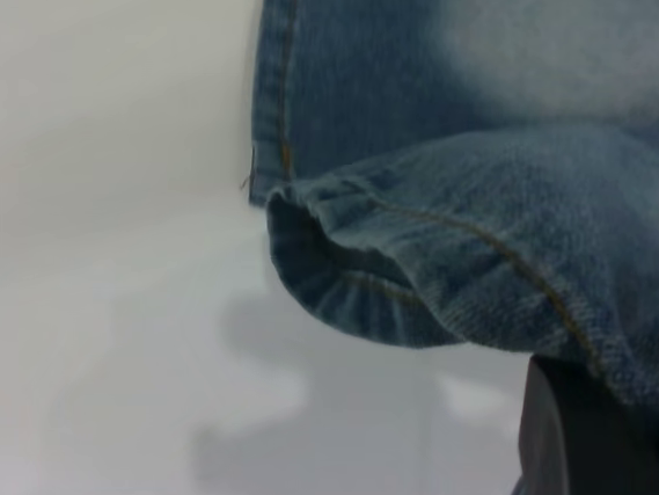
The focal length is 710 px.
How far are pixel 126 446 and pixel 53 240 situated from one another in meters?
0.096

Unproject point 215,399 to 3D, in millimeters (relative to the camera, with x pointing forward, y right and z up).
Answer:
(308, -49, -66)

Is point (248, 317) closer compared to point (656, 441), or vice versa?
point (656, 441)

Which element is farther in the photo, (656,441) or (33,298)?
(33,298)

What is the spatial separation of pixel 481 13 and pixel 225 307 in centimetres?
17.4

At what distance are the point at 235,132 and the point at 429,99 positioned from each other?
89 mm

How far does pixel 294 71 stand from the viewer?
322 mm

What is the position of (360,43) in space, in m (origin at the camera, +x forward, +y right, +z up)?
(0.321, 0.014, 0.092)

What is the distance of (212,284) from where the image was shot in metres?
0.315

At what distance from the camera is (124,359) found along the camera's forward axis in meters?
0.310

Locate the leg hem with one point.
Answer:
(408, 250)

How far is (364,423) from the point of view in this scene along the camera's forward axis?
0.307 meters

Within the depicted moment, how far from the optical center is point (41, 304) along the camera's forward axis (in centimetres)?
31.3

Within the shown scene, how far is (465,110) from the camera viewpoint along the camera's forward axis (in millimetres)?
314

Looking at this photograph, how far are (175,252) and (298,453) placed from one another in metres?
0.104

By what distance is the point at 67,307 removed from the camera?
1.028 feet

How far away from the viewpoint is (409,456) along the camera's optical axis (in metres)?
0.305
